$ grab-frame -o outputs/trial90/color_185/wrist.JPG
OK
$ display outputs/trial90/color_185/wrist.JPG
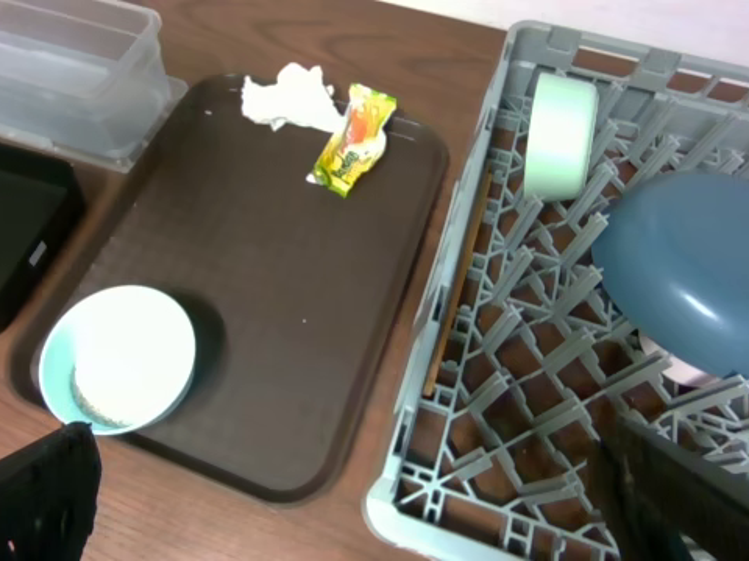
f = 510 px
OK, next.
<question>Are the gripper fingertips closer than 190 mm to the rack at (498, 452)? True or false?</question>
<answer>False.</answer>
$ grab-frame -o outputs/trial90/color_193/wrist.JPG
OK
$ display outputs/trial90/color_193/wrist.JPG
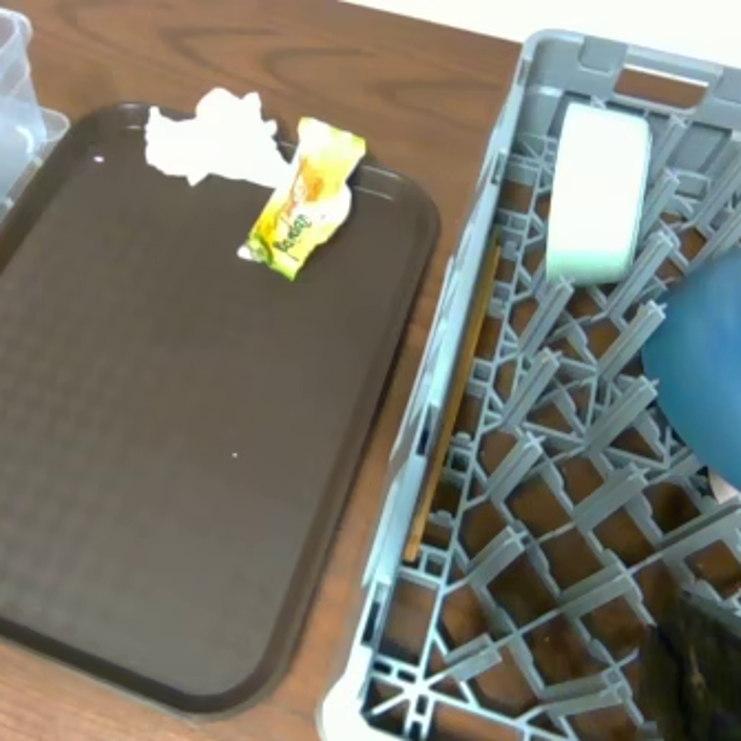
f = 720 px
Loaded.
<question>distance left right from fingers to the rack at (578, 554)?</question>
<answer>173 mm right, more or less.</answer>
